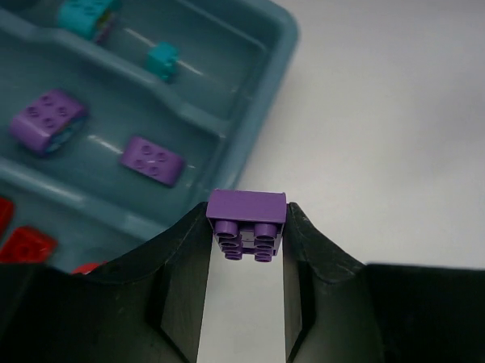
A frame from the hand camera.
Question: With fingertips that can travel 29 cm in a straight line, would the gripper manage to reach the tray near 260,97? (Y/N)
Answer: Y.

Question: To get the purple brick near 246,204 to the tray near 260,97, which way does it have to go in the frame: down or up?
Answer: Up.

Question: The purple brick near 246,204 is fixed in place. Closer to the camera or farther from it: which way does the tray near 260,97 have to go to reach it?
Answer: Closer.

